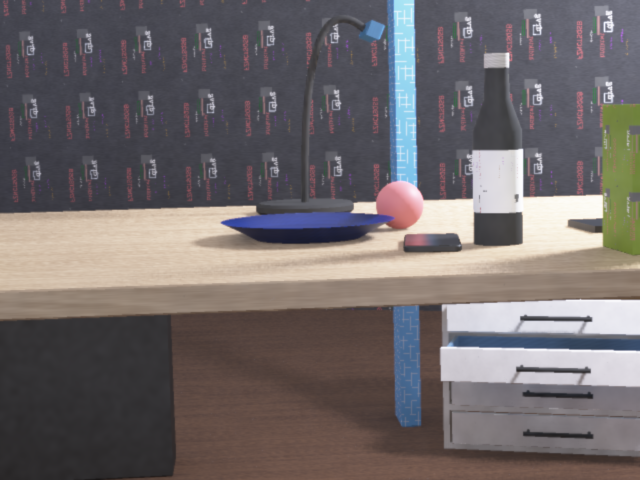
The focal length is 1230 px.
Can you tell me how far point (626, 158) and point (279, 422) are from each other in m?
1.999

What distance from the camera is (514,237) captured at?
1.484 metres

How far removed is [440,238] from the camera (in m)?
1.507

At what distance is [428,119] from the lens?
15.970 ft

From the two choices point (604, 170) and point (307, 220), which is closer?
point (604, 170)

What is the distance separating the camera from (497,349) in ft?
8.883

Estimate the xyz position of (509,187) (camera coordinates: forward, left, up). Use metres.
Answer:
(1.474, -0.227, 0.063)

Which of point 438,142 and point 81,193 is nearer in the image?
point 438,142

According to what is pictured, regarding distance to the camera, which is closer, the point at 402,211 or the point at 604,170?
the point at 604,170

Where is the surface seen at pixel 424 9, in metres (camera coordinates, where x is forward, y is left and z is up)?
(4.825, -0.410, 0.905)

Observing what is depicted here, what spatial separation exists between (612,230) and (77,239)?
726 mm

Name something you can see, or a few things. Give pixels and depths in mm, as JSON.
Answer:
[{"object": "phone", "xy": [432, 243], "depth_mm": 1453}, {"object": "plate", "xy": [307, 222], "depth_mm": 1718}]

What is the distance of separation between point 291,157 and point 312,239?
348.9cm

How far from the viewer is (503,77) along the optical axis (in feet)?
4.841

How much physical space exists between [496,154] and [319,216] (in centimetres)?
34.3

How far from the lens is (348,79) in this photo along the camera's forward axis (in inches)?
194.05

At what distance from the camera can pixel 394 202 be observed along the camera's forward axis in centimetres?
168.8

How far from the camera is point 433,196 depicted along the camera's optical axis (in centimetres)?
489.6
